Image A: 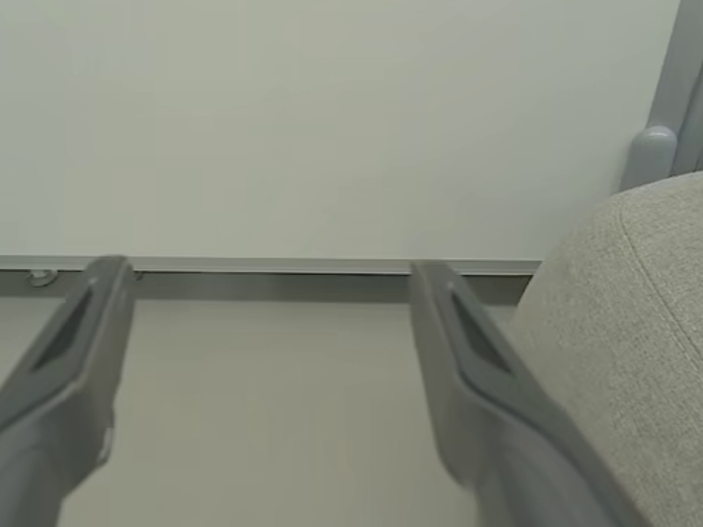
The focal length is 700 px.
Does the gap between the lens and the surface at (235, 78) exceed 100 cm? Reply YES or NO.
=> NO
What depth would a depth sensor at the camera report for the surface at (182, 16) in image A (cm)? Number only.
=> 60.3
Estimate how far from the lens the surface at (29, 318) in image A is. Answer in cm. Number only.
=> 79.3
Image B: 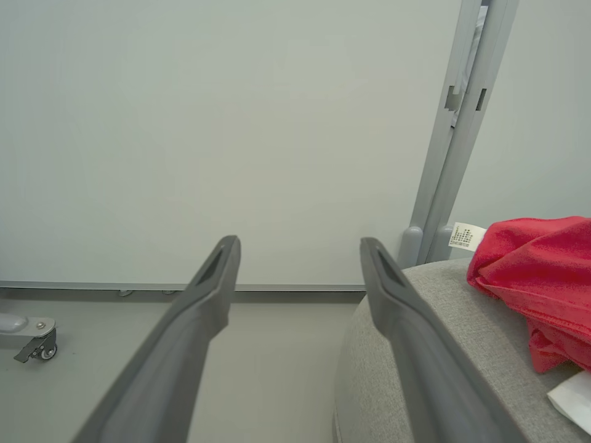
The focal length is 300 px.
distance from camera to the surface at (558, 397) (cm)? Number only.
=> 19.3
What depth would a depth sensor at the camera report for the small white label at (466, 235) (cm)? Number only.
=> 29.4
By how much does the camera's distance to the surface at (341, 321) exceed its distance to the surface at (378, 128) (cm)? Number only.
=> 17.9
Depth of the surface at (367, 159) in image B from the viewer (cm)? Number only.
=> 54.9
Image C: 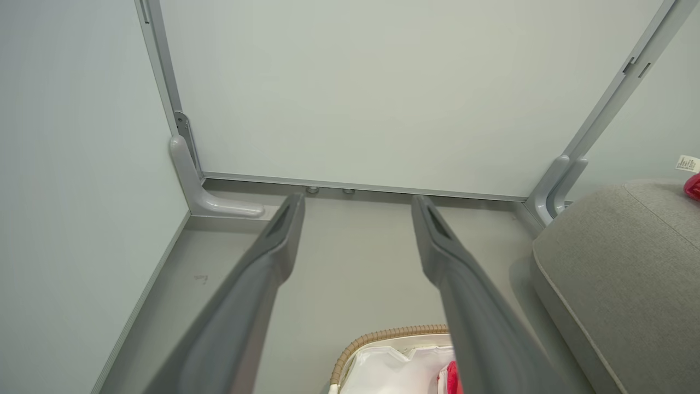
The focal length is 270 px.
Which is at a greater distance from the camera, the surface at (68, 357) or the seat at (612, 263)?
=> seat at (612, 263)
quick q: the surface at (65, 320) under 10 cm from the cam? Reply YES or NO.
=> NO
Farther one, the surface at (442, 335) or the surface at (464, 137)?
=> surface at (464, 137)
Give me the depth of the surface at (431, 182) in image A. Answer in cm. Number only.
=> 71.7
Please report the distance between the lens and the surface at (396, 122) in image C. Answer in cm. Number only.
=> 62.0
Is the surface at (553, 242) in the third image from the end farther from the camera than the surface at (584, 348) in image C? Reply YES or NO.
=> YES
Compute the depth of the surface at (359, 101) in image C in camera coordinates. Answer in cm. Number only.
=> 58.2
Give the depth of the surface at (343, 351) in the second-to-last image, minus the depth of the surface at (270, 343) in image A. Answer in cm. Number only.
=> -38.9
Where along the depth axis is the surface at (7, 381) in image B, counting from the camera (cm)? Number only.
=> 54.6
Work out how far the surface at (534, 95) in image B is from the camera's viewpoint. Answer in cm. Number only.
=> 49.8
